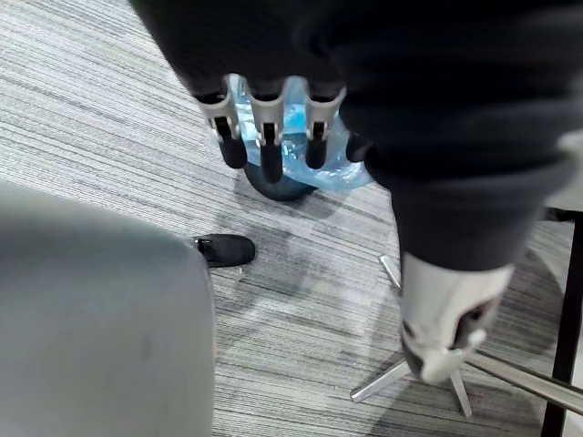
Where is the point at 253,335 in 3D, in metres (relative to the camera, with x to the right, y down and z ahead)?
(-0.090, 0.219, 0.550)

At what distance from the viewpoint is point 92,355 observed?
130mm

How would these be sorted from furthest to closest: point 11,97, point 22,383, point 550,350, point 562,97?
point 550,350 → point 11,97 → point 22,383 → point 562,97

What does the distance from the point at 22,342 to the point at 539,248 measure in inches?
41.04

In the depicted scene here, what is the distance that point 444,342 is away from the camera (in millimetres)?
70

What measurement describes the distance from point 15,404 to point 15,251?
60 mm

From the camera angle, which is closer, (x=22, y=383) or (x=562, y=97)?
(x=562, y=97)

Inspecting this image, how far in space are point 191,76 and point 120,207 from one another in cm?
50.9

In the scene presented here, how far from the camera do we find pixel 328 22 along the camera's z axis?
1.98 inches

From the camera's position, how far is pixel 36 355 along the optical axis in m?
0.108

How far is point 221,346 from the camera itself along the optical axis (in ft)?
1.742

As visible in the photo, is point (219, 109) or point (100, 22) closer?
point (219, 109)

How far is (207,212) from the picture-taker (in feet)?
1.764

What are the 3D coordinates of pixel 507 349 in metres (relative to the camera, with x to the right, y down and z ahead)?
(0.548, 0.323, 0.721)

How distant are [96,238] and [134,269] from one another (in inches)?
1.09

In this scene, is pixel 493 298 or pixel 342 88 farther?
pixel 342 88

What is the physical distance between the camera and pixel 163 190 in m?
0.518

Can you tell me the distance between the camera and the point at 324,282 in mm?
600

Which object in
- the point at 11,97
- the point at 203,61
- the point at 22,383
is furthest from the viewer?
the point at 11,97

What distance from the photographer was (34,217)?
13.8 cm

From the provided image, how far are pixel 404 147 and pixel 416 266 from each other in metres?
0.026

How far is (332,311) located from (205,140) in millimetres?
444

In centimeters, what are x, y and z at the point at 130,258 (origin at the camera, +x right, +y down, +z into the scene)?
(-10.6, 2.0, 17.5)
